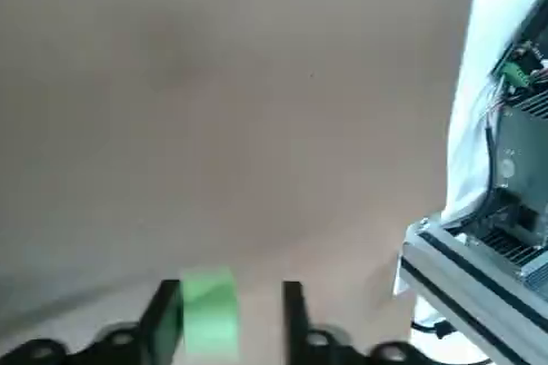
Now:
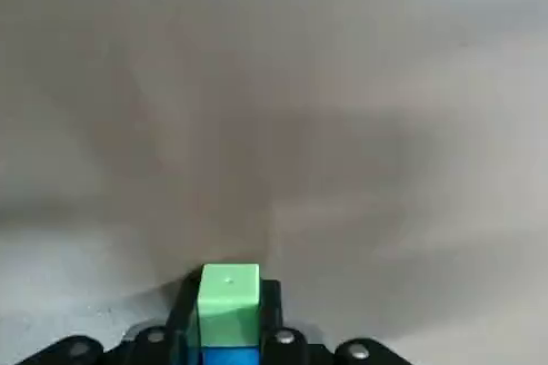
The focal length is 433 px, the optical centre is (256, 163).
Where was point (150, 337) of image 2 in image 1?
on the gripper
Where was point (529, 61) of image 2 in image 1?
[67, 311]
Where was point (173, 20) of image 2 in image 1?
out of view
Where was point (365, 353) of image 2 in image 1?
on the gripper
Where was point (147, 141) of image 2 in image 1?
out of view
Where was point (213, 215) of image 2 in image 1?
out of view
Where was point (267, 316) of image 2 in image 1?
on the gripper
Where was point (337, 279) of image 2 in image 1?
out of view
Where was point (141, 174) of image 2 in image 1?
out of view
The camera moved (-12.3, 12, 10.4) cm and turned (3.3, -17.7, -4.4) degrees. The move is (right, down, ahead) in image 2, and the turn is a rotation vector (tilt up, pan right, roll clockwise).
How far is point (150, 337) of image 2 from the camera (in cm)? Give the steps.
Match in image 1: it moves with the camera, so can't triangulate
Depth by eye ~ 10.7 cm
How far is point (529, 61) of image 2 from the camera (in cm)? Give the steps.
Match in image 1: (67, 311)
Lens distortion: small
Without the rotation = (67, 311) rotated by (-3.3, 17.7, 4.4) degrees = (198, 317)
Disparity in x = 198 - 529 = -331 px
Pixels from centre = 198 - 256 = -58 px
Depth = (focal length * move right - pixels from centre * move ahead) / disparity = (433 * (-12.3) - (-58) * 10.4) / (-331) = (-5325.9 - (-603.2)) / (-331) = -4722.7 / (-331) = 14.3 cm
